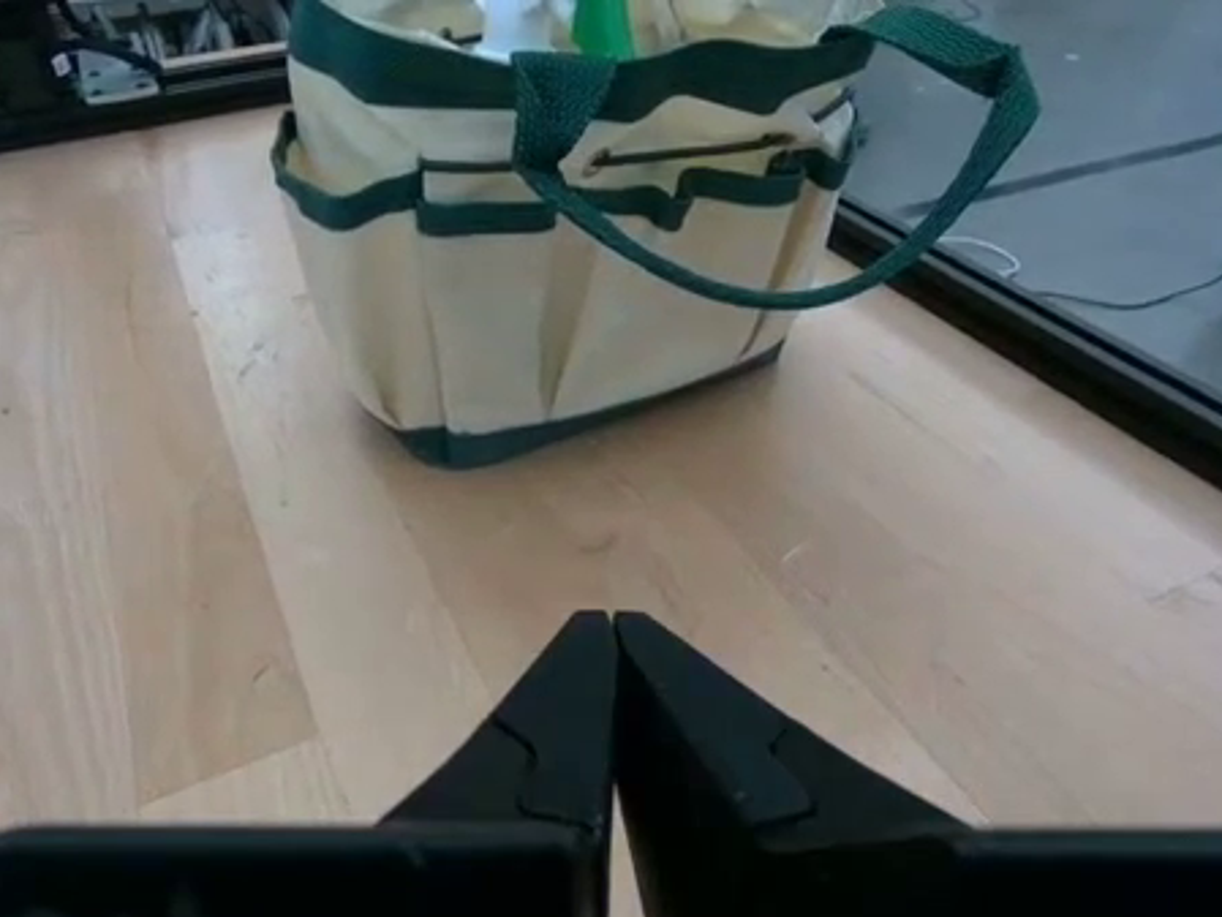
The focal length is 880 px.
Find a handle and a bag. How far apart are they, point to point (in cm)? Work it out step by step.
Handle: at (559, 80), depth ≈ 21.0 cm
Bag: at (518, 322), depth ≈ 27.6 cm
Gap in the image plane ≈ 4.6 cm
Depth gap = 27.6 - 21.0 = 6.6 cm
Total distance = sqrt(gap in the image plane^2 + depth gap^2) = sqrt(4.6^2 + 6.6^2) = 8.0 cm
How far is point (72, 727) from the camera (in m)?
0.24
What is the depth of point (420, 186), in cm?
24.0
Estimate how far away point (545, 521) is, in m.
0.30
